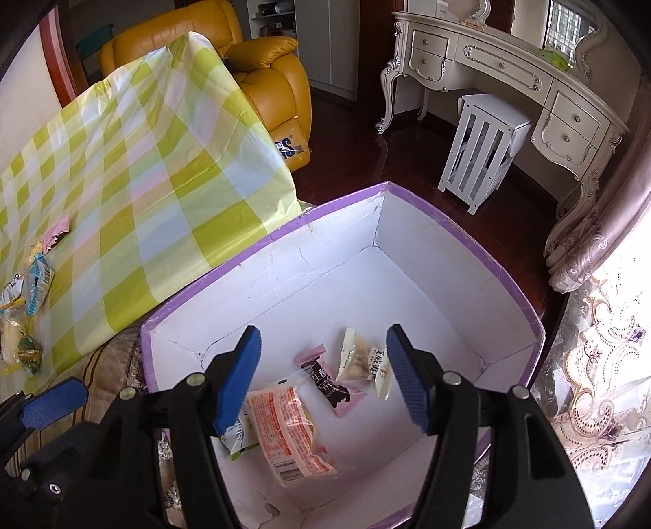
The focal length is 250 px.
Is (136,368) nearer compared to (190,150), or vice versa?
(136,368)

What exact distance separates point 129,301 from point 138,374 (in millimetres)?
63

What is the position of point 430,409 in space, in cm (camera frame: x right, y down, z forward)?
(3.3, 4.3, 6.3)

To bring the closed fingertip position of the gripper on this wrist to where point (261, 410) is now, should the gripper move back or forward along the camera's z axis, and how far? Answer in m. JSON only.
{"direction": "forward", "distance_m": 0.072}

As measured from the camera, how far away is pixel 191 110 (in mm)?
245

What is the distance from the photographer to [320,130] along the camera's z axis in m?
1.385

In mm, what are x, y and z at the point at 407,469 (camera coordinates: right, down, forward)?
(78, 189, 169)

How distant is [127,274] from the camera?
17.7 cm

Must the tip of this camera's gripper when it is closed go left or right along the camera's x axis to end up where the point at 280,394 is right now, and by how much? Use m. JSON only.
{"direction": "left", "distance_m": 0.042}

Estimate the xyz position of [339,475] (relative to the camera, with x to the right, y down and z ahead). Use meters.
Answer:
(0.016, 0.220, 0.198)

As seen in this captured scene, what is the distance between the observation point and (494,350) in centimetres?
23.2

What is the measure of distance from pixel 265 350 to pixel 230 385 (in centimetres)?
21.3

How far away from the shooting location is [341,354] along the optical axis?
10.29 inches

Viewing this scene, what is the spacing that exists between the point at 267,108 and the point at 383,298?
0.868 meters

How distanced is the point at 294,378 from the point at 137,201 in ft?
0.891

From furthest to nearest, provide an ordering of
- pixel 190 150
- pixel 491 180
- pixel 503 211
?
1. pixel 503 211
2. pixel 491 180
3. pixel 190 150

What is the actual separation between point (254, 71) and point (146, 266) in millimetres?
1072

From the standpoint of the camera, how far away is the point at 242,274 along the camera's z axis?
0.233 m

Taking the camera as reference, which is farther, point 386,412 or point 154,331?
point 386,412

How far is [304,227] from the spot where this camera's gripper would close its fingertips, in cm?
13.7

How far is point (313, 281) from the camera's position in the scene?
1.056 feet

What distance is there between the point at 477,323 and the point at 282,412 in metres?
0.229

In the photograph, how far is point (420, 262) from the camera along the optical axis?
29.2cm

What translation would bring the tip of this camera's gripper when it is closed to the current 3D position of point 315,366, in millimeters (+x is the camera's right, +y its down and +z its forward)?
(-10, 66, 119)

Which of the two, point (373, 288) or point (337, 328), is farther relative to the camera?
point (373, 288)

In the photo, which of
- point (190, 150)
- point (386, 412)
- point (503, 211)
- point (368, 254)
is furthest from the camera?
point (503, 211)

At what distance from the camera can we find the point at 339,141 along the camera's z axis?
4.295 feet
